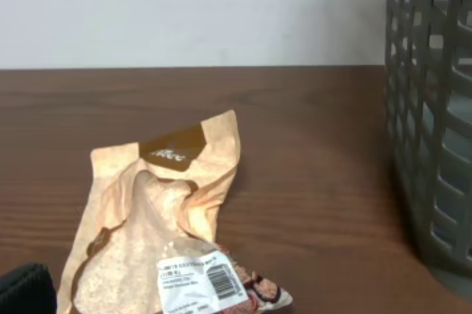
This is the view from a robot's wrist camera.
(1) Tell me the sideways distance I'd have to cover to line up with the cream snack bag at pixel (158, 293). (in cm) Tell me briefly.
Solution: Estimate: 6cm to the left.
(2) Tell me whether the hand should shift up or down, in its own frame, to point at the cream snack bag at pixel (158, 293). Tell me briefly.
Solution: It's down.
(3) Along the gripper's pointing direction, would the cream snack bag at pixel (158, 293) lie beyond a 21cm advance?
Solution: No
